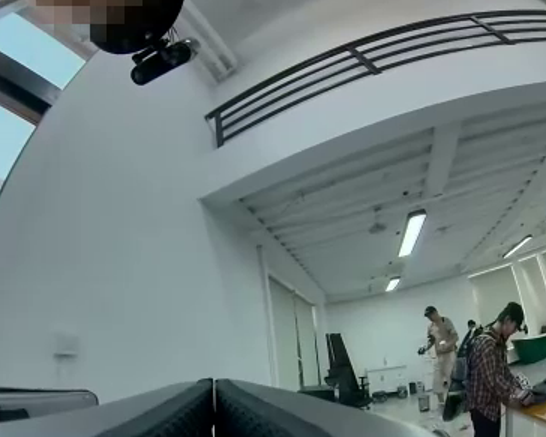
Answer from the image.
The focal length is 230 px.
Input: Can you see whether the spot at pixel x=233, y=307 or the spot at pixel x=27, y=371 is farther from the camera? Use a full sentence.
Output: Of the spot at pixel x=233, y=307 and the spot at pixel x=27, y=371, the more remote from the camera is the spot at pixel x=233, y=307.
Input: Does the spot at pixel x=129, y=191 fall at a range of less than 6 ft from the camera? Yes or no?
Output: Yes
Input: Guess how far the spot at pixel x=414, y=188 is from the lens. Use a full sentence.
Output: The camera's distance to the spot at pixel x=414, y=188 comes out to 7.9 ft.
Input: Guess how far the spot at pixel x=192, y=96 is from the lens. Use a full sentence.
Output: The range from the camera to the spot at pixel x=192, y=96 is 7.8 ft.
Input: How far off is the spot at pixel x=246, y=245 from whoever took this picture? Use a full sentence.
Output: The spot at pixel x=246, y=245 appears at a camera distance of 7.6 ft.
